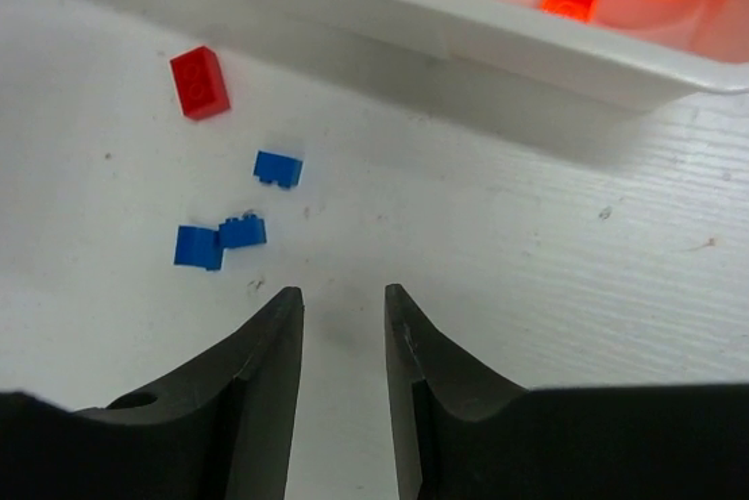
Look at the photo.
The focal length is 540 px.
Is it left or right that the small blue brick at pixel [240, 231] needs to move in order to be horizontally centred in the image?
Right.
Does the gripper move toward the small blue lego at pixel [273, 169] when it travels right? (yes/no)
No.
